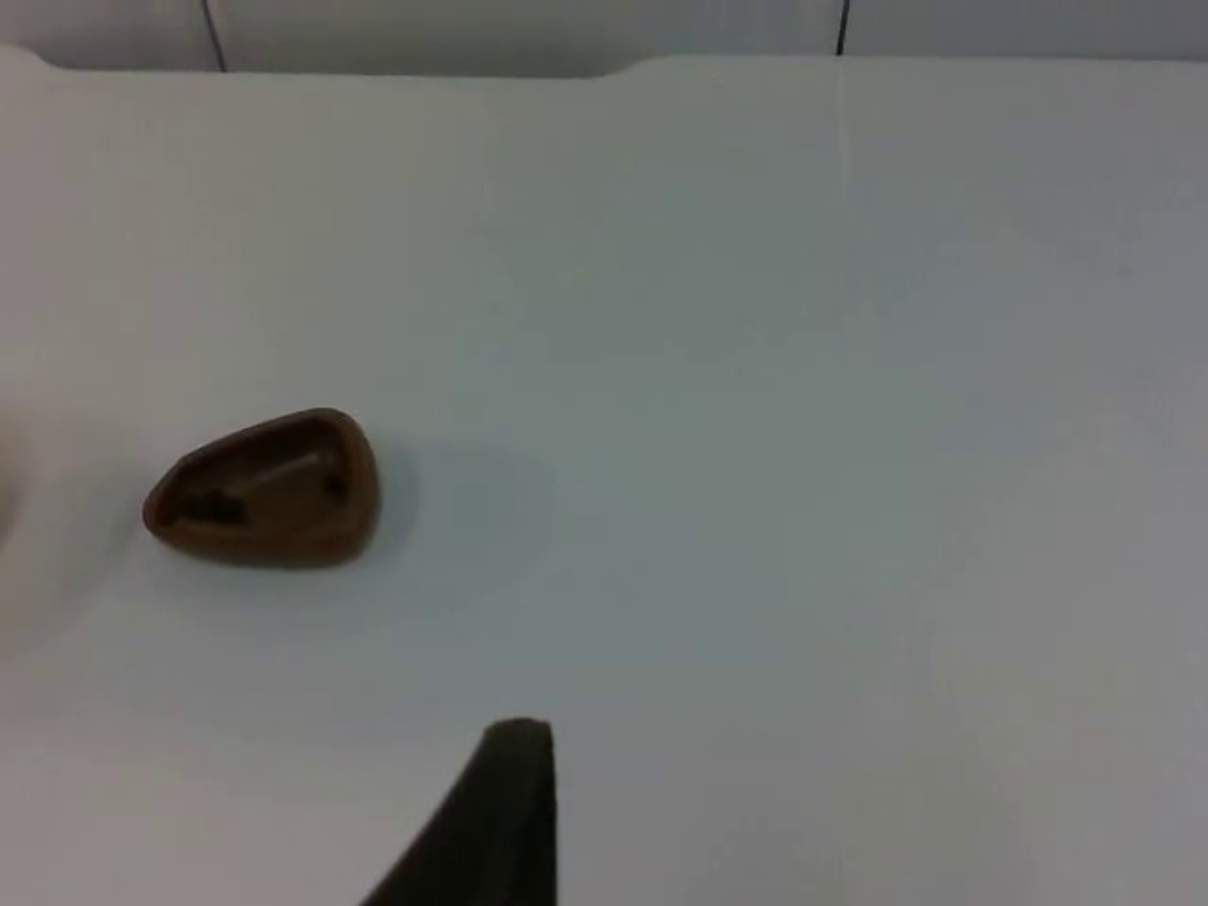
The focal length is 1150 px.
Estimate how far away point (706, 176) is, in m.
0.645
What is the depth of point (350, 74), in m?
0.764
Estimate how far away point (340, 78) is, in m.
0.724
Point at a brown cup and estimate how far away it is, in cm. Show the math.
Location: (267, 491)
Opposite edges: (151, 529), (378, 473)
Apparent size = √((378 − 151)² + (529 − 473)²) = 234 px
Real size ≈ 9.3 cm
Distance from the camera = focal length × real size ÷ apparent size = 1150 × 9.3 ÷ 234 = 45.7 cm
